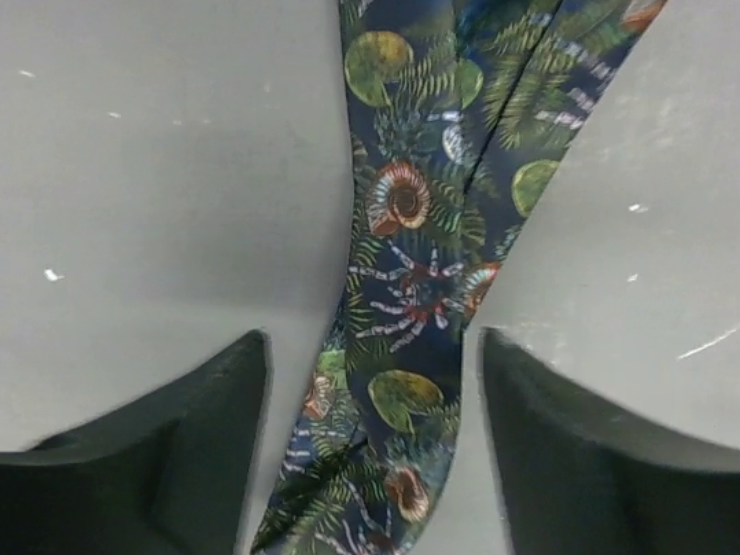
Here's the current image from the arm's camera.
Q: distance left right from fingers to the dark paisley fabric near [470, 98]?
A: Right by 0.9 in
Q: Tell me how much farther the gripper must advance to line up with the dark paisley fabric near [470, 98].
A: 1.4 in
